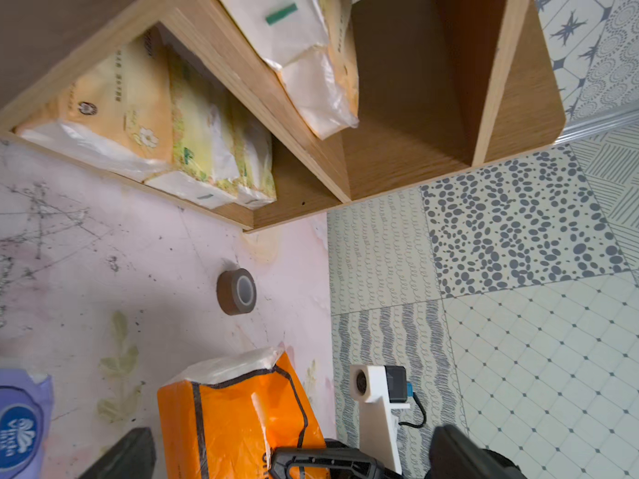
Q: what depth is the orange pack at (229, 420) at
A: 20.2 centimetres
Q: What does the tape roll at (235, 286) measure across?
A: 5.4 centimetres
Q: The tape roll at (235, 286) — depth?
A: 39.6 centimetres
